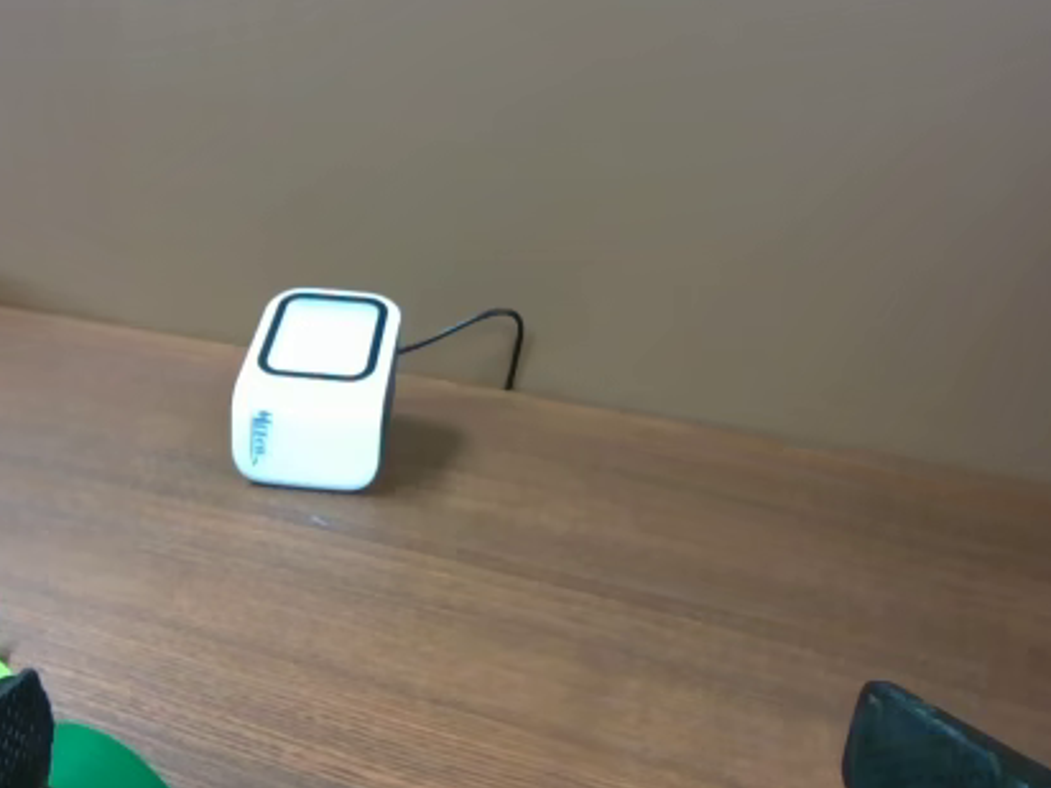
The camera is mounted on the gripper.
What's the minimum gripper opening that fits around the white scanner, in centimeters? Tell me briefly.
About 9 cm, judging by the image.

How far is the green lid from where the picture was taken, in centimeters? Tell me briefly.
I'd estimate 23 cm.

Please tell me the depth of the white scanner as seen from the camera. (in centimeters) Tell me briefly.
48 cm from the camera.

